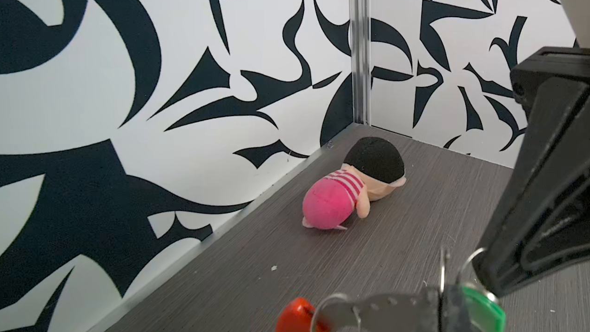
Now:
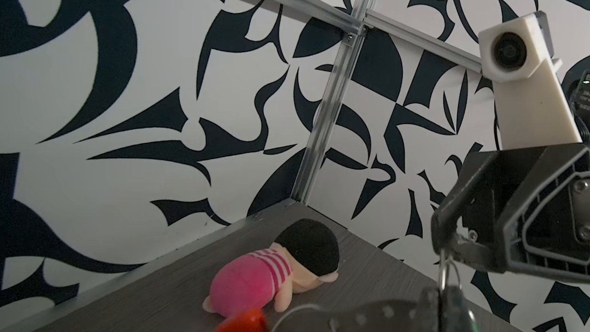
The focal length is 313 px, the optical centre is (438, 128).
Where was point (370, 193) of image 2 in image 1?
[423, 99]
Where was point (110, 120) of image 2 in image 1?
[164, 93]
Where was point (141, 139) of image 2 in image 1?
[199, 103]
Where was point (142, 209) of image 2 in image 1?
[230, 160]
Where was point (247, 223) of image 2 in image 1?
[323, 152]
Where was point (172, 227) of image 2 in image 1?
[261, 169]
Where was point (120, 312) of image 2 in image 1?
[244, 238]
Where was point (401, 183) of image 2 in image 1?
[450, 82]
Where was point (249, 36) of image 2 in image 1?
out of view
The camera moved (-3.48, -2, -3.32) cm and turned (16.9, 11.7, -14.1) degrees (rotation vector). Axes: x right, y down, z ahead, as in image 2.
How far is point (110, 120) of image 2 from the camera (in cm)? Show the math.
In image 1: (164, 93)
Lens distortion: small
With the camera's turn undone = (164, 93) rotated by (-16.9, -11.7, 14.1) degrees = (45, 99)
Parallax in x = 45 - 110 = -65 px
Pixels from centre = 45 - 438 = -393 px
Depth = (focal length * move right - pixels from centre * move ahead) / parallax = (313 * (-3.48) - (-393) * (-3.32)) / (-65) = (-1089.24 - 1304.76) / (-65) = -2394 / (-65) = 36.8 cm
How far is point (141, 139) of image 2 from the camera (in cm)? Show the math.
In image 1: (199, 103)
Lens distortion: small
With the camera's turn undone = (199, 103) rotated by (-16.9, -11.7, 14.1) degrees = (86, 121)
Parallax in x = 86 - 141 = -55 px
Pixels from centre = 86 - 438 = -352 px
Depth = (focal length * move right - pixels from centre * move ahead) / parallax = (313 * (-3.48) - (-352) * (-3.32)) / (-55) = (-1089.24 - 1168.64) / (-55) = -2257.88 / (-55) = 41.1 cm
